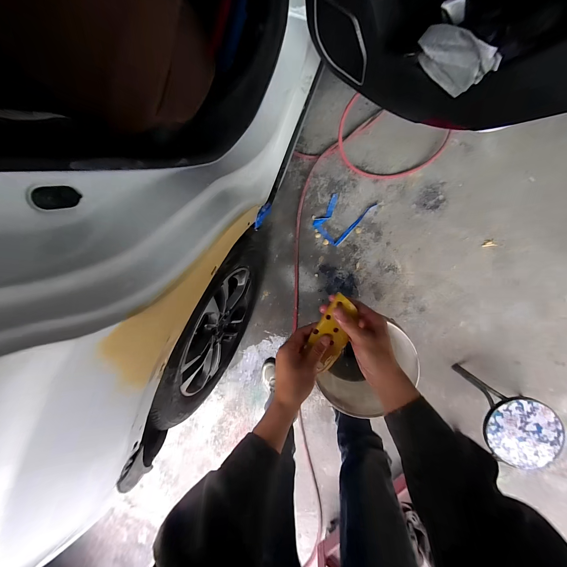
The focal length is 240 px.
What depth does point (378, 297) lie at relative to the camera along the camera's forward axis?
1.014 metres

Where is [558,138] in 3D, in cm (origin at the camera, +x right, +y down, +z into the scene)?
(98.6, -52.1, 86.0)

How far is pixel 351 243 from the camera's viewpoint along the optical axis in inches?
40.33

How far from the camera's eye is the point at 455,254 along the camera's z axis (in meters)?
0.971

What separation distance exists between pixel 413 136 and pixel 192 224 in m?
0.989

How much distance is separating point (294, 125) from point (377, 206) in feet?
1.574

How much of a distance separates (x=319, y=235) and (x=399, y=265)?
14.04 inches

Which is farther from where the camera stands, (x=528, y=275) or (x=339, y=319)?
(x=528, y=275)

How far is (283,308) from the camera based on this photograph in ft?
3.533

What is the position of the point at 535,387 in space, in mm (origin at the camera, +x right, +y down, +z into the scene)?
(961, 398, 917)

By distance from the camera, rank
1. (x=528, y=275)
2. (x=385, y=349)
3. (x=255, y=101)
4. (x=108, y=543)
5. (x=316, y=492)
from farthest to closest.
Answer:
1. (x=108, y=543)
2. (x=316, y=492)
3. (x=528, y=275)
4. (x=255, y=101)
5. (x=385, y=349)

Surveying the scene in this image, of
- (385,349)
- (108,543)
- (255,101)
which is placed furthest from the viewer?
(108,543)

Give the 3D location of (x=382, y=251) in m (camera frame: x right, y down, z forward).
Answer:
(0.416, -0.137, 1.014)

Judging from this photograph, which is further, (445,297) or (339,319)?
(445,297)

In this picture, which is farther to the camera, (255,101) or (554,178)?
(554,178)

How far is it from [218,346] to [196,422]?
54.3cm

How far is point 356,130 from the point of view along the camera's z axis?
0.996 metres

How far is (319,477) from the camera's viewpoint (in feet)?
3.380

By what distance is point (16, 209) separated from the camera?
318mm

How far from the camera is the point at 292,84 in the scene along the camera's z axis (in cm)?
70.0

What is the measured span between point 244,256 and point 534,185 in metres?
1.134

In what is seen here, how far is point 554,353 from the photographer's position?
2.983 feet

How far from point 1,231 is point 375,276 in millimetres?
1038
